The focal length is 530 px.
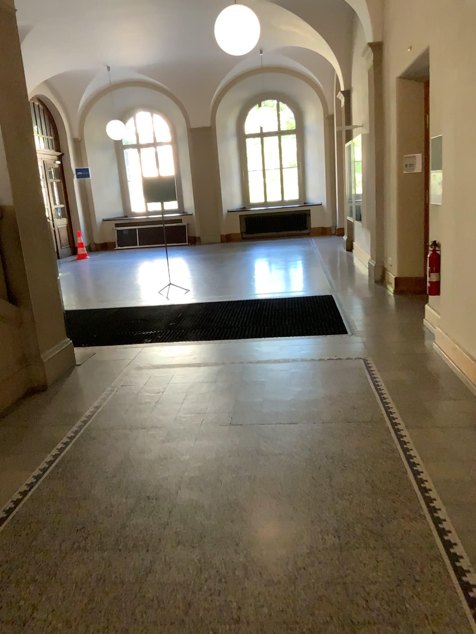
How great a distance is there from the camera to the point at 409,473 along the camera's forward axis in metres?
2.75

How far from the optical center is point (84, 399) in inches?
162

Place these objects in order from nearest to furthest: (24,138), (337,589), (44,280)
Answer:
1. (337,589)
2. (24,138)
3. (44,280)

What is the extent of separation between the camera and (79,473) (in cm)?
299

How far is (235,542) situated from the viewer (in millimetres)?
2322

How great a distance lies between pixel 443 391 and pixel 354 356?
97cm

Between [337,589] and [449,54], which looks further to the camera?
[449,54]

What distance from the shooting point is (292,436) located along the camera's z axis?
3260 millimetres

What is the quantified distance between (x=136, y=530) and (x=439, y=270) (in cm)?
326

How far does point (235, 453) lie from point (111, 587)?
3.74 ft

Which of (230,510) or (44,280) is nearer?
(230,510)

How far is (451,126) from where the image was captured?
12.8ft

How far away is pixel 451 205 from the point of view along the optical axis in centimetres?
409

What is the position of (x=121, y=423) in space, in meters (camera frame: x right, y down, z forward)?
(-0.79, 0.78, 3.60)

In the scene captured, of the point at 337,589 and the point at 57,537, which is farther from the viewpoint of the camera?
the point at 57,537

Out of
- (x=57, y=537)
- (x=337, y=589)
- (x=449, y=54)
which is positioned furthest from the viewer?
(x=449, y=54)

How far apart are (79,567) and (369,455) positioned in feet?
5.27

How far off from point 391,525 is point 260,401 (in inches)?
62.5

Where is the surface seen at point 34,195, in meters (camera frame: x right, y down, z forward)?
(-1.65, -0.94, 4.31)

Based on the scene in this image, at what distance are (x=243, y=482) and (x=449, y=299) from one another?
2.42 meters

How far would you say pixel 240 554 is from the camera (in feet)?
7.36

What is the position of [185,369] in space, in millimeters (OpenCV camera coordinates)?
(-444, 515, 4598)

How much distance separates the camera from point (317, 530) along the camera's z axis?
2.36 meters
